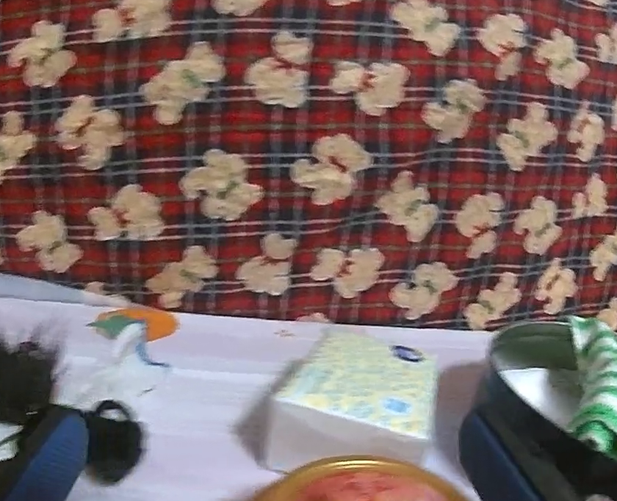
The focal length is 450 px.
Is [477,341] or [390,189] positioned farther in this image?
[477,341]

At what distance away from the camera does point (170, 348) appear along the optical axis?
15.60 inches

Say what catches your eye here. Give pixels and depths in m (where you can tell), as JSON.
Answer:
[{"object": "round dark tin", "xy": [527, 393]}, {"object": "tissue pack", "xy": [350, 407], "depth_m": 0.237}, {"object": "small white cloth", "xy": [130, 369], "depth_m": 0.324}, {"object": "black furry hair tie", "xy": [5, 375]}, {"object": "red plaid bear blanket", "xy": [246, 76], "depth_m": 0.412}, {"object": "green-and-white striped cloth", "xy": [603, 393], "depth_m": 0.259}]

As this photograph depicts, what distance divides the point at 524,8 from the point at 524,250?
295 millimetres

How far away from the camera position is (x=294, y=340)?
0.45m

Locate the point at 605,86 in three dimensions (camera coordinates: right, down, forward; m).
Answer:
(0.392, -0.221, 0.468)

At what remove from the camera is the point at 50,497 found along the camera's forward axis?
0.08 metres

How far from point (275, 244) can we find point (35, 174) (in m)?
0.27

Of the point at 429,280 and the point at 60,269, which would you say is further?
the point at 429,280

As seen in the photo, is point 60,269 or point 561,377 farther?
point 60,269

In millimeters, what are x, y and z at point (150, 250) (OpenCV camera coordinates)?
(-165, -2, 449)

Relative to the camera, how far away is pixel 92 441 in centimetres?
19.8

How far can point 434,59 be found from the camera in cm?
42.9

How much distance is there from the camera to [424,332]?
51.9cm

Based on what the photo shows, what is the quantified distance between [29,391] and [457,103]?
459 millimetres

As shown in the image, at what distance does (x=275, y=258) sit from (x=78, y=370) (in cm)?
23.3

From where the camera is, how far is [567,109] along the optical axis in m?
0.47

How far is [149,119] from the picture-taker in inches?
16.06
